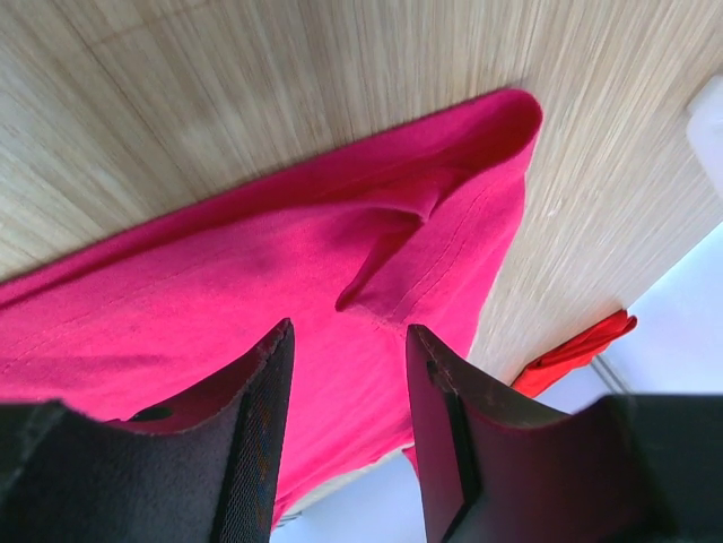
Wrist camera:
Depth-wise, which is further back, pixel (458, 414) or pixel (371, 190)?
pixel (371, 190)
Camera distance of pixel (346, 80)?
107 millimetres
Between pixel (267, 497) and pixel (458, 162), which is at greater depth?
pixel (458, 162)
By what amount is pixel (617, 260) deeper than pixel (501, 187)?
258 millimetres
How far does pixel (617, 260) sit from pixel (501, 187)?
321 millimetres
